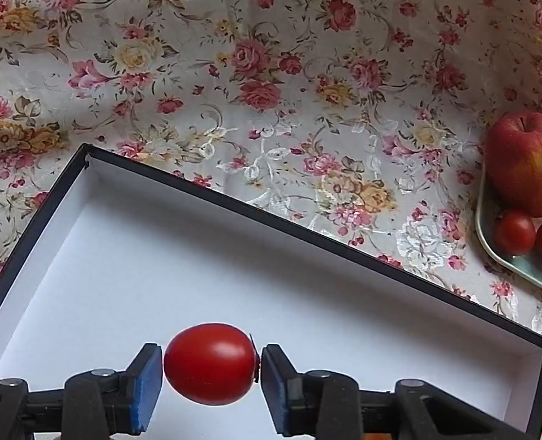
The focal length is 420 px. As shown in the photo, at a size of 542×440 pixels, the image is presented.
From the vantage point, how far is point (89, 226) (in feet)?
0.813

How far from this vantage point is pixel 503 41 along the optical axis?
0.287 metres

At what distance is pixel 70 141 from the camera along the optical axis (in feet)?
0.857

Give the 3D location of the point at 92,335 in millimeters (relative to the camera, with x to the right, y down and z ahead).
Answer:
(-101, 66, 219)

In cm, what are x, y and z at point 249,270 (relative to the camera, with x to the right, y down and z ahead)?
(-1.2, 2.9, 24.7)

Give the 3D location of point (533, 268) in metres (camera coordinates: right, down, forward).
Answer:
(0.203, 0.032, 0.277)

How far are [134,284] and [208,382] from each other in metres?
0.126

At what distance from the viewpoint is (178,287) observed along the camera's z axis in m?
0.238

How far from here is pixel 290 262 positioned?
9.85 inches

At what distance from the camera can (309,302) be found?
0.795 ft

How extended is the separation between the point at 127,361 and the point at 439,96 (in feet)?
1.003

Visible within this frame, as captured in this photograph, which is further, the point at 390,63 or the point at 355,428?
the point at 390,63

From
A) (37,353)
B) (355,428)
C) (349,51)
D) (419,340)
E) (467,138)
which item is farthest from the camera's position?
(467,138)

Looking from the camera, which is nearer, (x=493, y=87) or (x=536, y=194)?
(x=536, y=194)

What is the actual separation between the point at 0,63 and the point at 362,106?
0.260m

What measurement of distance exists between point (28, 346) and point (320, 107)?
0.263m

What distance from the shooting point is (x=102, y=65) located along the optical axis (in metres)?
0.252

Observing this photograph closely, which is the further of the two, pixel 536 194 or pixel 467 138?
pixel 467 138

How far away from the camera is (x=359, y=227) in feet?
0.909

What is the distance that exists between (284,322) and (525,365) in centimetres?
16.1

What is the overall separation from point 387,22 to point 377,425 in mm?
283

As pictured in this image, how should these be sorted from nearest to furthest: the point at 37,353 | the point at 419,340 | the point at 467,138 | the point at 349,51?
1. the point at 37,353
2. the point at 419,340
3. the point at 349,51
4. the point at 467,138

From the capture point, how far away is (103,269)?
238 mm
